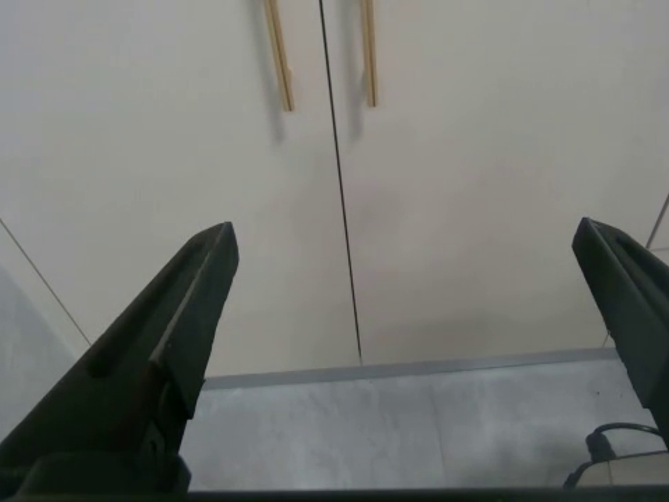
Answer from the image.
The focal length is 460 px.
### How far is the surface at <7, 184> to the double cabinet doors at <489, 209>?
About 0.552 m, straight-line.

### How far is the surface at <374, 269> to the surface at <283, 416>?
About 0.368 m, straight-line.

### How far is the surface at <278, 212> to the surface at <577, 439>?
About 0.614 m, straight-line.

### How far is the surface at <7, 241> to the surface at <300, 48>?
About 0.430 m, straight-line.

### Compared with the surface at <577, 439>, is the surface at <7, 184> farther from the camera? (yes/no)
No.

